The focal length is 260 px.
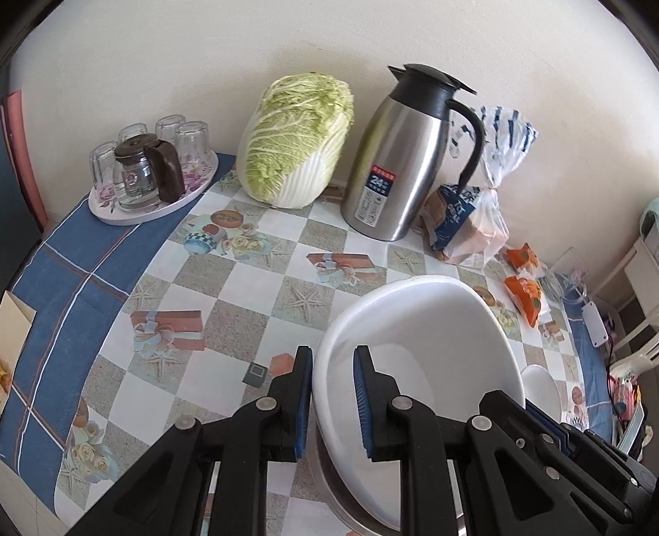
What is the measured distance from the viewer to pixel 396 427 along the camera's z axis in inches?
2.61

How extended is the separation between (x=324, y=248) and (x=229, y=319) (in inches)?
6.62

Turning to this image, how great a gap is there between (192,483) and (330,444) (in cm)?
4.4

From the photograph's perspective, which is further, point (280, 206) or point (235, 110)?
point (235, 110)

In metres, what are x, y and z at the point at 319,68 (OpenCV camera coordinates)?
(-0.017, -0.344, 0.357)

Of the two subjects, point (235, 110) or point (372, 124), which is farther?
point (235, 110)

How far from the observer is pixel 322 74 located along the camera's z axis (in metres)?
0.289

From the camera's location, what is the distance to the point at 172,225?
1.128 ft

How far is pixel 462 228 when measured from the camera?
1.167 ft

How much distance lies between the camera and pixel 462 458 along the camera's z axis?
0.185 feet

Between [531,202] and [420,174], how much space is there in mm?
334

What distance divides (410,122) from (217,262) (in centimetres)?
30.9

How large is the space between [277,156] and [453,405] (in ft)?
1.066

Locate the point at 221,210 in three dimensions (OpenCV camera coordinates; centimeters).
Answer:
(-17.0, -9.3, 38.4)

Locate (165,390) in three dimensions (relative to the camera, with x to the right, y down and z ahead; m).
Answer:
(-0.165, 0.119, 0.205)

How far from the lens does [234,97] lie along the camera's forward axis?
40.7 cm

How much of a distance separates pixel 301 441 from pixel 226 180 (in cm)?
46.7

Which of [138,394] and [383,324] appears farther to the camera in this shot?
[138,394]

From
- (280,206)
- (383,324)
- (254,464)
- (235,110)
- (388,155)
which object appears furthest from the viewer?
(235,110)

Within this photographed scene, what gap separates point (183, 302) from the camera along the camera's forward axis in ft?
0.895

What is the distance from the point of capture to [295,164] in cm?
32.4

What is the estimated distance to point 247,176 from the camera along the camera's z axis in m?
0.341

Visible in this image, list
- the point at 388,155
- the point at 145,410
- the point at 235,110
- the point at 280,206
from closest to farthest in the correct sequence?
the point at 145,410 < the point at 388,155 < the point at 280,206 < the point at 235,110
